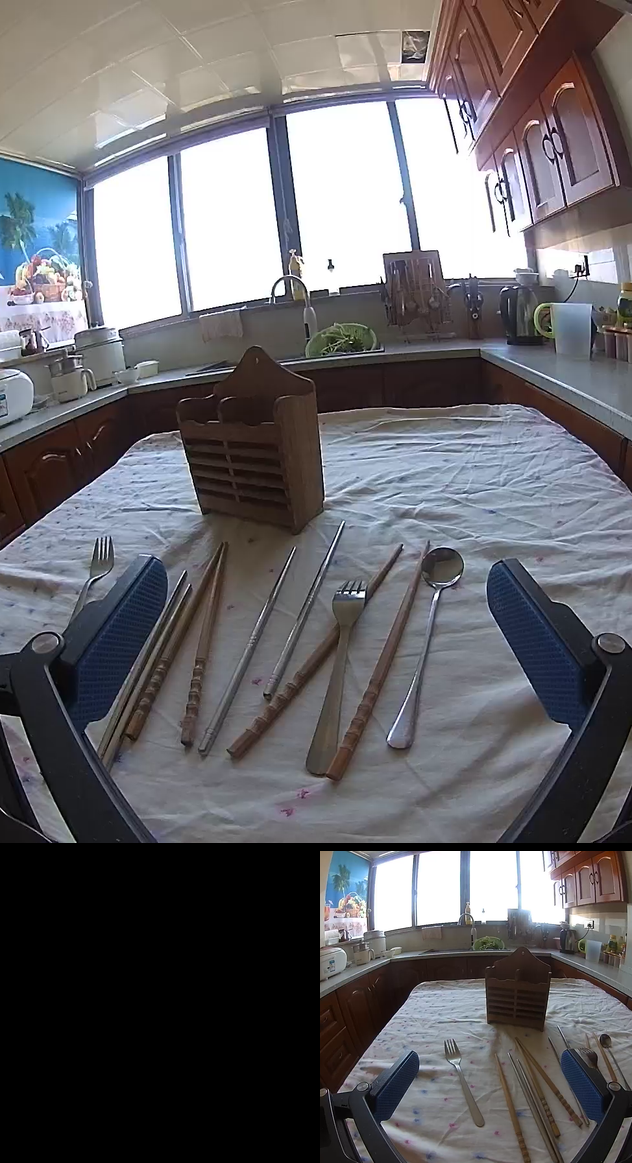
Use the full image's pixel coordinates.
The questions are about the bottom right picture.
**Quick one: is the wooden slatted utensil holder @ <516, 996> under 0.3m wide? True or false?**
true

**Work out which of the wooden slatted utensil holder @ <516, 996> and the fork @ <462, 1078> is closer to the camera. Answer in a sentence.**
It looks like the fork is nearer.

